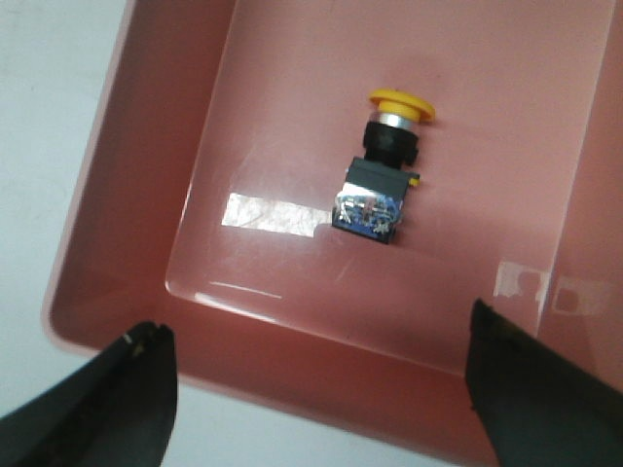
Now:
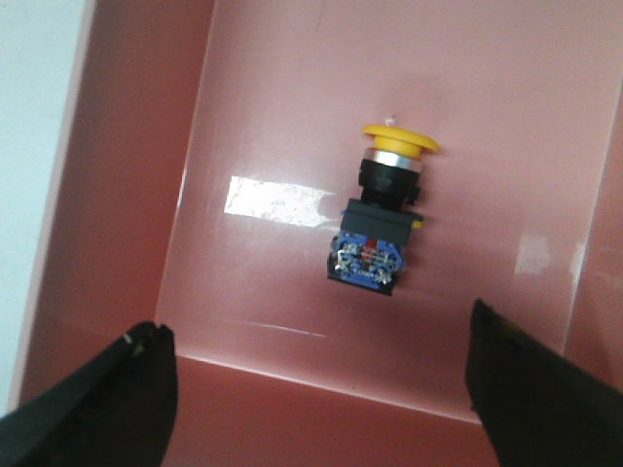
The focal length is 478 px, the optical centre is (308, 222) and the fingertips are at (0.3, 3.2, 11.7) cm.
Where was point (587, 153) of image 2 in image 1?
[568, 132]
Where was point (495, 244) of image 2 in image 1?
[483, 209]
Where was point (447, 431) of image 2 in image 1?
[438, 381]
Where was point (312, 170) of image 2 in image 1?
[321, 134]
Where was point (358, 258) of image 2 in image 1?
[360, 209]
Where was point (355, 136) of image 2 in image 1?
[362, 105]
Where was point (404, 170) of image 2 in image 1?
[405, 131]
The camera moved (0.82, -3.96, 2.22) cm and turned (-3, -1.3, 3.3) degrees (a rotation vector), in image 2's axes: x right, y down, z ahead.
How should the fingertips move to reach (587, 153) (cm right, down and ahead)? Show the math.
In image 1: (568, 132)
Lens distortion: small
Corrected for the turn = (568, 132) rotated by (3, 1.3, -3.3) degrees = (579, 89)
Disparity in y = 89 − 153 = -64 px
Pixels from centre = 89 − 222 = -133 px
Depth = (focal length × move down − pixels from centre × move ahead) / disparity = (478 × (-3.96) − (-133) × 2.22) / (-64) = (-1892.88 − (-295.26)) / (-64) = -1597.62 / (-64) = 25.0 cm
Right of the camera ≈ 14.4 cm
Down from the camera ≈ -3.6 cm
From the fingertips = (right, down, depth) − fingertips = (14.4, -3.6, 25.0) − (0.3, 3.2, 11.7) = (14.1, -6.8, 13.3) cm
Would the fingertips close on that exact spot? no
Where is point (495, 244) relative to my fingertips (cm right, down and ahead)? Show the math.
In image 1: (483, 209)
Lens distortion: small
Corrected for the turn = (483, 209) rotated by (3, 1.3, -3.3) degrees = (494, 173)
Disparity in y = 173 − 244 = -71 px
Pixels from centre = 173 − 222 = -49 px
Depth = (focal length × move down − pixels from centre × move ahead) / disparity = (478 × (-3.96) − (-49) × 2.22) / (-71) = (-1892.88 − (-108.78)) / (-71) = -1784.1 / (-71) = 25.1 cm
Right of the camera = (x − centre x) × depth / focal length = (495 − 308) × 25.1 / 478 = 9.8 cm
Down from the camera = (y − centre y) × depth / focal length = (244 − 222) × 25.1 / 478 = 1.2 cm
From the fingertips = (right, down, depth) − fingertips = (9.8, 1.2, 25.1) − (0.3, 3.2, 11.7) = (9.5, -2.0, 13.4) cm
Would the fingertips close on that exact spot? no
